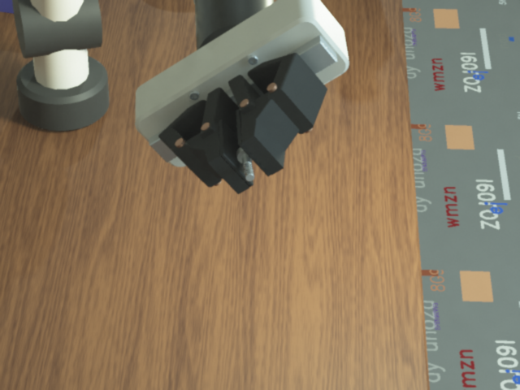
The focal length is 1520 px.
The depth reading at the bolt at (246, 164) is 0.68 m.
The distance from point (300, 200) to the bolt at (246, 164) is 0.53 m.
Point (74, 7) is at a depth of 1.21 m.
